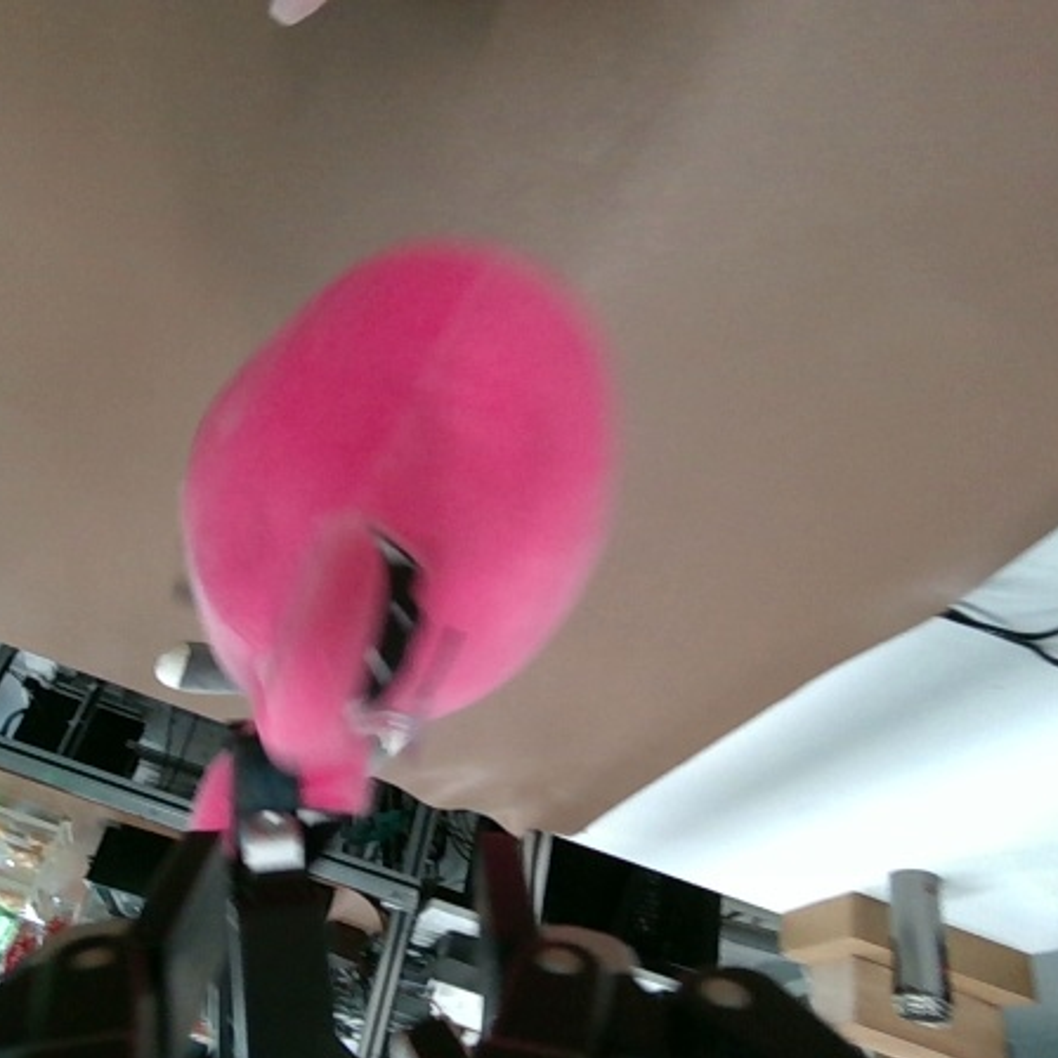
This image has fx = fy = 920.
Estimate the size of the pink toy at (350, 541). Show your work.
Physical span ~ 17.3 cm
Opposite edges: (218, 660), (588, 331)
Apparent span = sqrt((588 - 218)**2 + (660 - 331)**2) = 495 px
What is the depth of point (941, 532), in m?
0.666
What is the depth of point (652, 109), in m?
0.478
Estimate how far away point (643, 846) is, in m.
1.302
